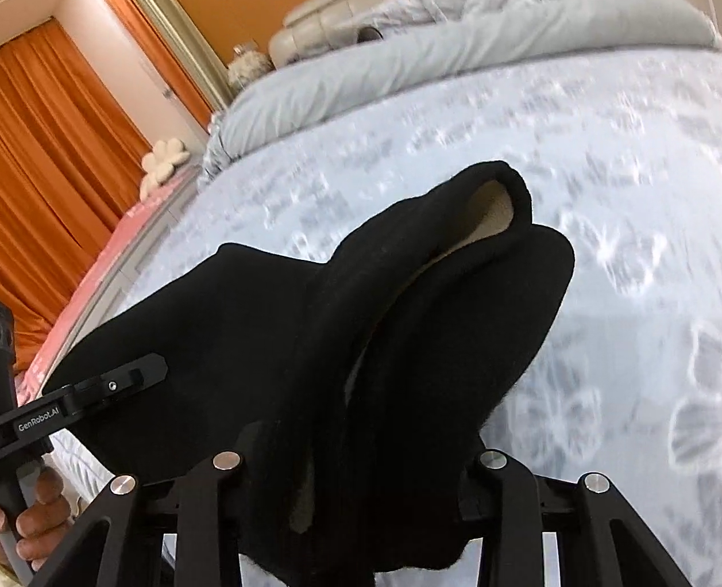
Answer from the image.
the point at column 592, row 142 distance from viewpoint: 36 cm
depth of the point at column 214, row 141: 117 cm
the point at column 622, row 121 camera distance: 36 cm
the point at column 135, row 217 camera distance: 197 cm
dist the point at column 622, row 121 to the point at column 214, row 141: 126 cm
